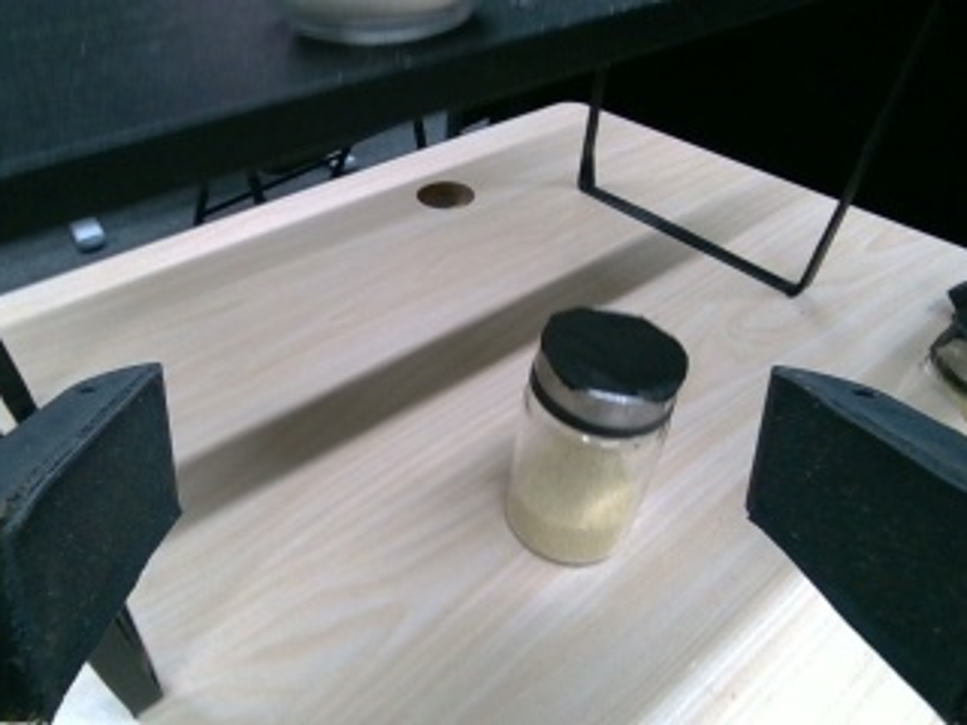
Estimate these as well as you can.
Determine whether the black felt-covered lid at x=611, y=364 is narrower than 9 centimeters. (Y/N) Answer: Y
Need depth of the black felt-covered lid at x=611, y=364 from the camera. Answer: 24.1 centimeters
